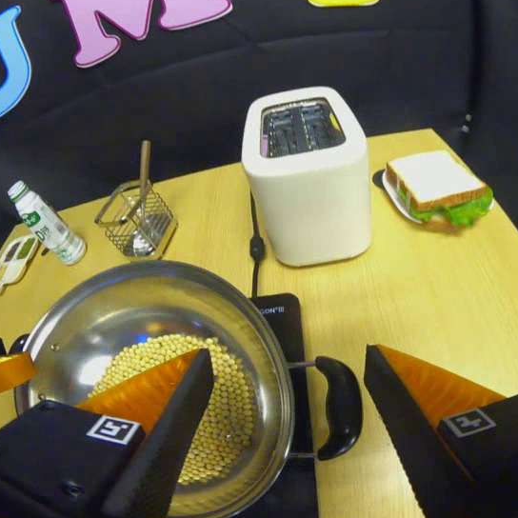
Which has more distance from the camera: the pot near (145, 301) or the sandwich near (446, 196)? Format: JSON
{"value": "sandwich"}

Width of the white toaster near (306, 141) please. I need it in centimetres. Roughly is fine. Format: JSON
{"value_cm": 11}

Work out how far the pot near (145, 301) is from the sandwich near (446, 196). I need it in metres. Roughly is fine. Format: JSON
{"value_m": 0.35}

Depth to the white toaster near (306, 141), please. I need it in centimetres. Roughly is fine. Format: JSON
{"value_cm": 30}

